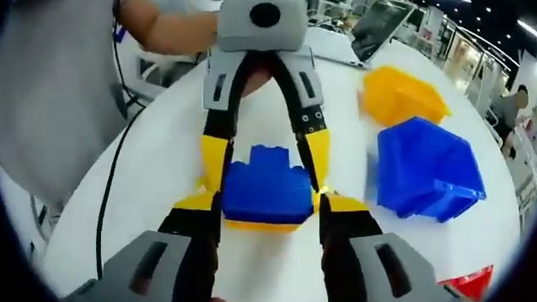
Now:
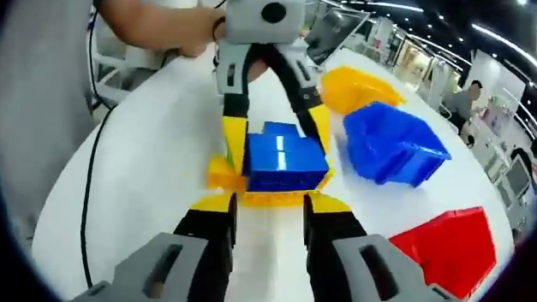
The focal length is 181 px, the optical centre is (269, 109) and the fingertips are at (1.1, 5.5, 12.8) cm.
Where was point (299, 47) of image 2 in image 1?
[304, 55]
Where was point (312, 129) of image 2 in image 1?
[307, 158]
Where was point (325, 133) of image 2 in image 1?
[322, 164]
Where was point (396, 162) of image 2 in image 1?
[423, 200]
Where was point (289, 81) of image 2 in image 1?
[290, 97]
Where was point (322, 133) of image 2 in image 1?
[318, 165]
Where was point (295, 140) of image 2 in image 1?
[280, 173]
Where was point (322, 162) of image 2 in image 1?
[306, 202]
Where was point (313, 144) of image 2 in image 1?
[303, 177]
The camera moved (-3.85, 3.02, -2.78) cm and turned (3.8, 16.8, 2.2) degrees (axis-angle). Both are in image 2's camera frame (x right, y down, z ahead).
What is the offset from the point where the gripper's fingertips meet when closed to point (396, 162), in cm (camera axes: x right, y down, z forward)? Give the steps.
In image 1: (423, 200)
Lens distortion: too large to triangulate
Depth by eye ≈ 18.3 cm
Right of the camera ≈ 16.4 cm
Down from the camera ≈ 6.9 cm
Offset = (right, down, depth) - fingertips = (16.4, 6.9, 18.3) - (1.1, 5.5, 12.8) = (15.3, 1.4, 5.5) cm
Would the fingertips close on that exact spot? no
